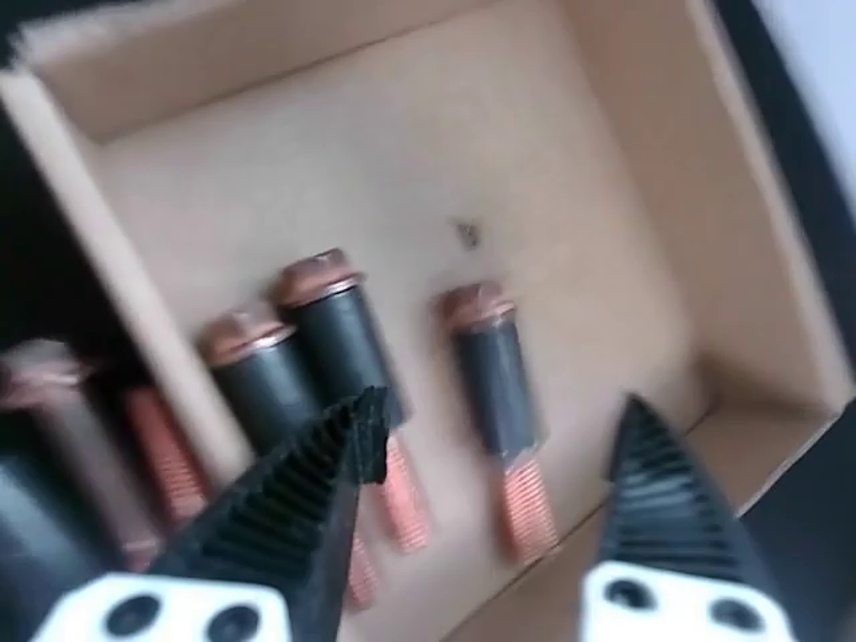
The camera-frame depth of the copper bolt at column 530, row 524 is 18.2 cm.
